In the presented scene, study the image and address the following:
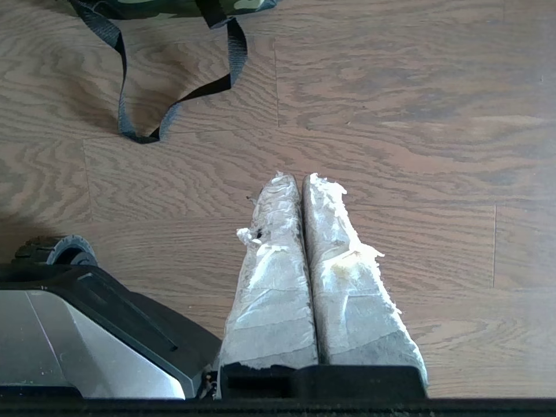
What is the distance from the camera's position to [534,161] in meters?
0.555

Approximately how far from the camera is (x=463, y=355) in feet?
1.972

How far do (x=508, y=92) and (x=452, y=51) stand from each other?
10.1 cm

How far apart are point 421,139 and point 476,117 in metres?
0.084

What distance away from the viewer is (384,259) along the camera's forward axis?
0.574m

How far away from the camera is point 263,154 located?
0.564m

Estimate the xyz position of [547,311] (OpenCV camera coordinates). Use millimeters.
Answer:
(421, 161, 590)

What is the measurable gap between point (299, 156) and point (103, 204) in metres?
0.317

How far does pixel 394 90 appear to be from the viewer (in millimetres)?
548

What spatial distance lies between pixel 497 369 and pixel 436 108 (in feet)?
1.404

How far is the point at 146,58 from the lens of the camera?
551mm

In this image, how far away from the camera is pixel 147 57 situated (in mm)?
550

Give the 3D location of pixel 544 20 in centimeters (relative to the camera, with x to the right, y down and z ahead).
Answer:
(37.4, -26.4, 53.3)

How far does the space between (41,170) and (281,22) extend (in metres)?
0.433

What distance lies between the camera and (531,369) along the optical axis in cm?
60.6

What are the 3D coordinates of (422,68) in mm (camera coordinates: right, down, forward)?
(208, -201, 543)

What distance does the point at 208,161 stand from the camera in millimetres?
568

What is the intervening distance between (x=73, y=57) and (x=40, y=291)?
1.262ft
